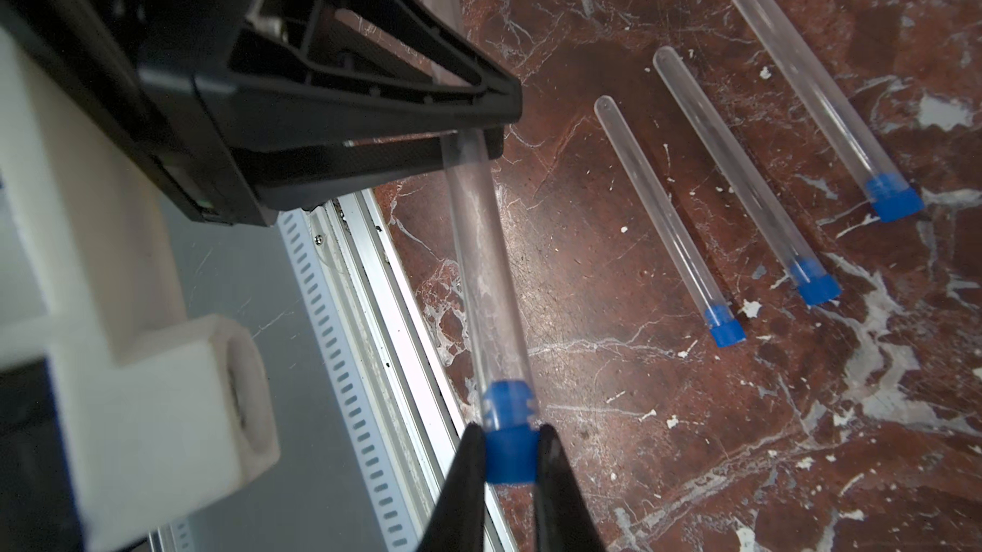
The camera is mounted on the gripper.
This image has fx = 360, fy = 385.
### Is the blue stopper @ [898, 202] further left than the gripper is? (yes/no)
no

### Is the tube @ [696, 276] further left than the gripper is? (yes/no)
no

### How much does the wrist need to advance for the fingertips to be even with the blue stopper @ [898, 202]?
10.1 cm

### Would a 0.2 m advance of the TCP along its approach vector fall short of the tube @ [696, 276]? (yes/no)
no

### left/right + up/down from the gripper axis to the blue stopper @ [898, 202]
right by 18.7 cm and up by 2.1 cm

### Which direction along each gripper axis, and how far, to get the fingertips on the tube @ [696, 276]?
right by 11.2 cm, down by 3.1 cm and forward by 12.1 cm

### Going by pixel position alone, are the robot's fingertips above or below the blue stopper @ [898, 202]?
below

